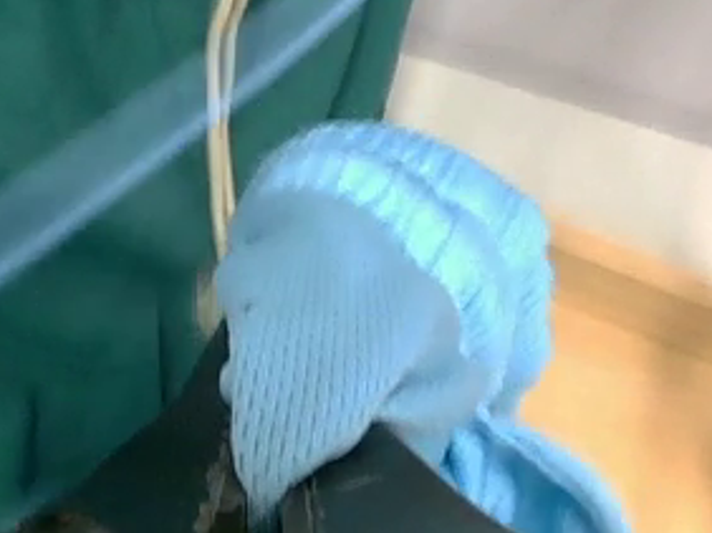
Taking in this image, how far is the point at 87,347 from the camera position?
39.0 cm

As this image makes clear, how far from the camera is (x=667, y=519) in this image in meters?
0.545

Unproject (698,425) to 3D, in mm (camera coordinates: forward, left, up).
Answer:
(584, -190, -86)

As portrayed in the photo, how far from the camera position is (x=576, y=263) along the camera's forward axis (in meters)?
0.583

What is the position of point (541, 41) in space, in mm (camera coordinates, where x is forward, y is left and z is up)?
(703, -123, 158)

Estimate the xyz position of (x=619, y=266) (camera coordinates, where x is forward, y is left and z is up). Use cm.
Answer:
(57.9, -14.4, 0.4)

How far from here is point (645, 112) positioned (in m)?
0.720

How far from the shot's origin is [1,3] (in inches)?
11.74

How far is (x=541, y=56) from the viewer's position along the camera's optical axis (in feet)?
2.335

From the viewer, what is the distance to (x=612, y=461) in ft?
1.847

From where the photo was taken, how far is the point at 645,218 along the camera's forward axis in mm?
694

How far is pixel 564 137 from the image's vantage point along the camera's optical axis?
733 millimetres
